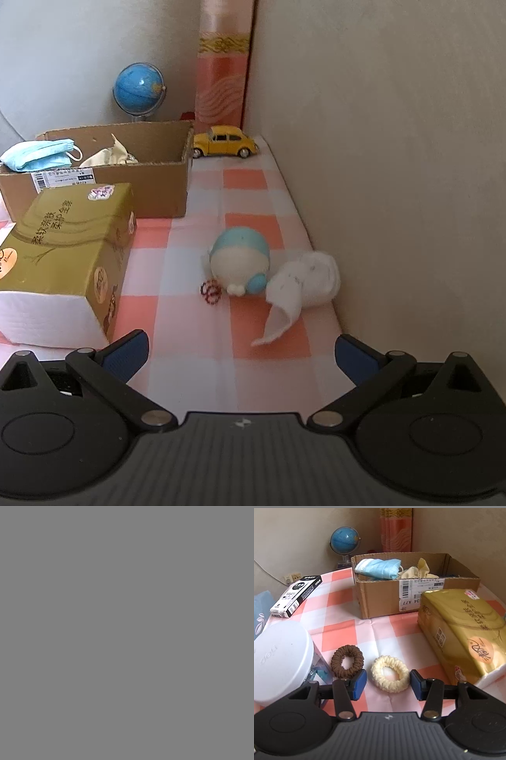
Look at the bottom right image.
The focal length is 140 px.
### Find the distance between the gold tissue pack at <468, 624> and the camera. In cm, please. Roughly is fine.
13 centimeters

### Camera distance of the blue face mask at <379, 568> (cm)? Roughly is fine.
18 centimeters

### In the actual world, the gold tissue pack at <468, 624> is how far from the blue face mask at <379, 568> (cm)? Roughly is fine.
13 centimeters

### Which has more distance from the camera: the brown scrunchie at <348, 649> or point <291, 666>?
the brown scrunchie at <348, 649>

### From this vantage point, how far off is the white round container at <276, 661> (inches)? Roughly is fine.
4 inches

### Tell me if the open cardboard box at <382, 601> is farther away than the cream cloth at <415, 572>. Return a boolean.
false

